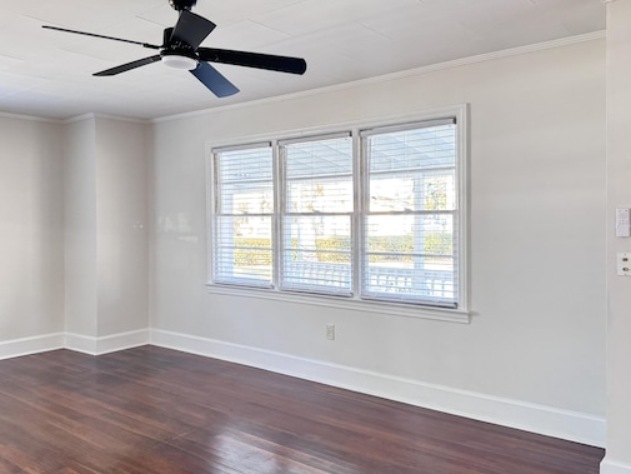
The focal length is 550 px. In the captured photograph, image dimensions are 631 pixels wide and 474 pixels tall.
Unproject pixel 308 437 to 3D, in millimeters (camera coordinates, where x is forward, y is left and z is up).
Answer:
(3541, 52, -1271)

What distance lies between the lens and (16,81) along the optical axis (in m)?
4.16

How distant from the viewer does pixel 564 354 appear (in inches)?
141

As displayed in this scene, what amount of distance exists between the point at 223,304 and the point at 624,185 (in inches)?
146

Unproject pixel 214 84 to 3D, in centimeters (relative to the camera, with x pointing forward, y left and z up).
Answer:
(301, 56, 85)

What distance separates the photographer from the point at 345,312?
4561 millimetres

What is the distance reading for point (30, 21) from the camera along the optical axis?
288 centimetres

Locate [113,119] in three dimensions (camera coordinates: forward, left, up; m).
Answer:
(5.68, 2.15, 1.25)

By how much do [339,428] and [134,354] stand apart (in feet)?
9.10

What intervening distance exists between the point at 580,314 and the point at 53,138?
530 cm

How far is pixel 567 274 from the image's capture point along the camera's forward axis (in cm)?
355

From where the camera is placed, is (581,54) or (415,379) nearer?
(581,54)

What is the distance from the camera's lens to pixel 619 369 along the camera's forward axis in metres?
2.85

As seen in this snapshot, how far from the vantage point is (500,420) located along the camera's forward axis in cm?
380

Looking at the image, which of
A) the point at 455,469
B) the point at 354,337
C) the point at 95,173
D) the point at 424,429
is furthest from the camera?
the point at 95,173

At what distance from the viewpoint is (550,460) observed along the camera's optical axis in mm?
3230

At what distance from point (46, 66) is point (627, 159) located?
3.66 meters

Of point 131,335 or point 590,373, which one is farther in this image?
point 131,335

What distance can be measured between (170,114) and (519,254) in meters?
3.73

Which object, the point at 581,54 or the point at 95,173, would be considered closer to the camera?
the point at 581,54

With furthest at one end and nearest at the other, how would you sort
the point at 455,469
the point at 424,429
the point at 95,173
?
the point at 95,173, the point at 424,429, the point at 455,469

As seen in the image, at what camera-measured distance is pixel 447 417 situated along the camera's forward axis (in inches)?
155

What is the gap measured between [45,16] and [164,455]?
2551 millimetres
